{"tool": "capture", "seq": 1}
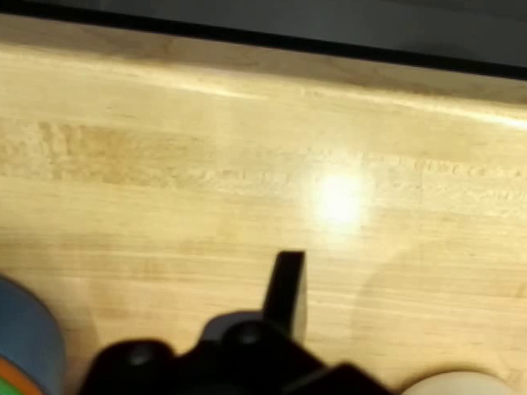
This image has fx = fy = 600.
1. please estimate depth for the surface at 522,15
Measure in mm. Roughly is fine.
about 1153 mm
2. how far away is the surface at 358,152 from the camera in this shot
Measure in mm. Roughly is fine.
about 247 mm
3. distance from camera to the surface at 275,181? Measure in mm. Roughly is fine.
about 256 mm
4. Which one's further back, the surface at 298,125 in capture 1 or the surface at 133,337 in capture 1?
the surface at 133,337 in capture 1
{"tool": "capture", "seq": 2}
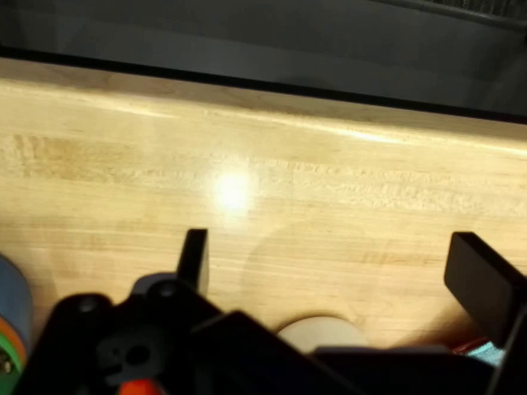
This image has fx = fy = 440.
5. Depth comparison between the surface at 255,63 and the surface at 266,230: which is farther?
the surface at 255,63
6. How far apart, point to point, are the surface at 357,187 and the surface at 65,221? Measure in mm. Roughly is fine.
about 179 mm
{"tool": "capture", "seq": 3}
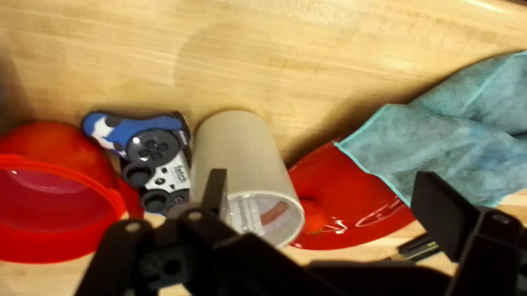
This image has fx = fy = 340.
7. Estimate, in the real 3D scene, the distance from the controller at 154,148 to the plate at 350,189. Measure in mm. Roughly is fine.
about 282 mm
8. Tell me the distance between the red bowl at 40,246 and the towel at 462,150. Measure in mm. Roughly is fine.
about 466 mm
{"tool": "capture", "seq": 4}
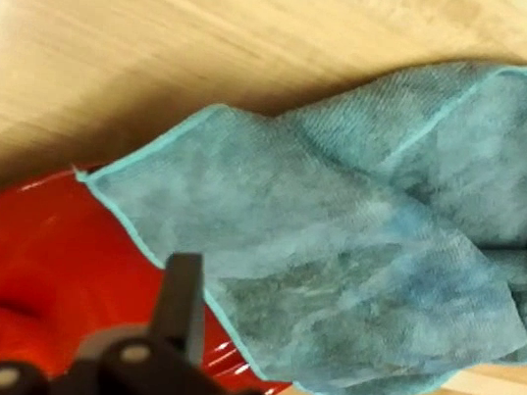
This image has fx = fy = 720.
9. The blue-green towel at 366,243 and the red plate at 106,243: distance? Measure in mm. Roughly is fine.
about 132 mm
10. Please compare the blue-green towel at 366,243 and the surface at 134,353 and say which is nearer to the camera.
the surface at 134,353
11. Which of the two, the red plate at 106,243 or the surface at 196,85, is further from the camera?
the red plate at 106,243
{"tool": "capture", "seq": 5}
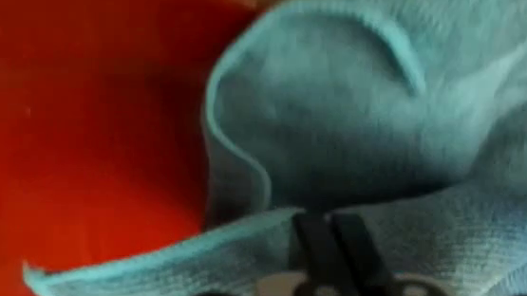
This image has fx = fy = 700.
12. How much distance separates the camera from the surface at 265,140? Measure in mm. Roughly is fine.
about 231 mm
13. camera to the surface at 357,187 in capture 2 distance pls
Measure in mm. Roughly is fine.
about 273 mm
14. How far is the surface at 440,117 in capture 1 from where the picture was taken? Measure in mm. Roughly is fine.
about 236 mm
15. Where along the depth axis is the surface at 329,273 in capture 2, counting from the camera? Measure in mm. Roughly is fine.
about 314 mm
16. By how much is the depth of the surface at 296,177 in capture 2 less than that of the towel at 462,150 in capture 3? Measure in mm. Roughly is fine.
136 mm
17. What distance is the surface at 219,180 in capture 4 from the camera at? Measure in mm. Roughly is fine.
about 300 mm
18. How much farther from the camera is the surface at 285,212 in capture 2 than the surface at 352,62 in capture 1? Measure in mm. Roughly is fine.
37 mm
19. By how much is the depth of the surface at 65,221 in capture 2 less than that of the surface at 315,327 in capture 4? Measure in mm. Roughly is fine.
151 mm
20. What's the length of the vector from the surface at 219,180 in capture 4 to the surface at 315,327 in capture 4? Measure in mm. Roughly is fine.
about 145 mm
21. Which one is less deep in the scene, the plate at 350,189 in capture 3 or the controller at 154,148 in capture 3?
the controller
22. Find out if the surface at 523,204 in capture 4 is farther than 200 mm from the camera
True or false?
true
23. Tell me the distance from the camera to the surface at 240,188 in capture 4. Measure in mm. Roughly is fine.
about 302 mm
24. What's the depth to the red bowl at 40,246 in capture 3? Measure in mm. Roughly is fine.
about 334 mm
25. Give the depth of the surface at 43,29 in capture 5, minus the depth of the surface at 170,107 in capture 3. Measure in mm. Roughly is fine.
-130 mm
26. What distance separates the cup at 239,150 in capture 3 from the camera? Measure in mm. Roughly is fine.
about 293 mm
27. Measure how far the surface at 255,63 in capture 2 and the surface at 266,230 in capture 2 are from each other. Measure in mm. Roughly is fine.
about 976 mm
